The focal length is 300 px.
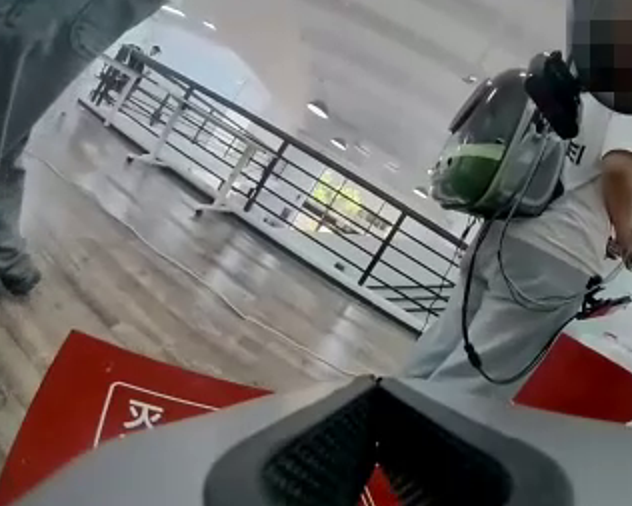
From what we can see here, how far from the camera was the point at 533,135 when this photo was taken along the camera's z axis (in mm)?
553

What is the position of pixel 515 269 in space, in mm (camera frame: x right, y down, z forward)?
(463, 44, 613)

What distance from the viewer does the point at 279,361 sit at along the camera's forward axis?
4.364 ft

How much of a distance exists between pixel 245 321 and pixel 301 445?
1.485 m

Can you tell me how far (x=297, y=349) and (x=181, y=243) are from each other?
994 millimetres

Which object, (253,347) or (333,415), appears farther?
(253,347)

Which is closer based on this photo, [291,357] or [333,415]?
[333,415]

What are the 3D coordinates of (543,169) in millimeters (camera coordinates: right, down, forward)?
(528, -196, 569)

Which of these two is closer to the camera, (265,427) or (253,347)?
(265,427)

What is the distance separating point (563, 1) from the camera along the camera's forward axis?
5.812 feet

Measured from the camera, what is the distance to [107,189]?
187.6 cm

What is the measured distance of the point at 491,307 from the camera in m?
0.644

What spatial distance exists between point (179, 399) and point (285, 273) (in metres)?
2.313

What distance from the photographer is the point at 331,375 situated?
1433 millimetres

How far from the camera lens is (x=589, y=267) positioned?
0.533 metres

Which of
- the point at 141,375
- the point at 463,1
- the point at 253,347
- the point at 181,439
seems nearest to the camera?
the point at 181,439

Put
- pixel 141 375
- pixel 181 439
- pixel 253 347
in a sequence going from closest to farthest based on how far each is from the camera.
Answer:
pixel 181 439 → pixel 141 375 → pixel 253 347

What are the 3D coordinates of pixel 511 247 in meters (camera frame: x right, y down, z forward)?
(0.460, -0.010, 0.623)

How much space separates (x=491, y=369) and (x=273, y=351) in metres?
0.984

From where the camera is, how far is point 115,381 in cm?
18.4

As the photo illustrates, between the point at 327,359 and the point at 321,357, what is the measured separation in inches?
1.31

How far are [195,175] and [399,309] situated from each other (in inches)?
102.95

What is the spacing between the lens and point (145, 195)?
222.7 cm
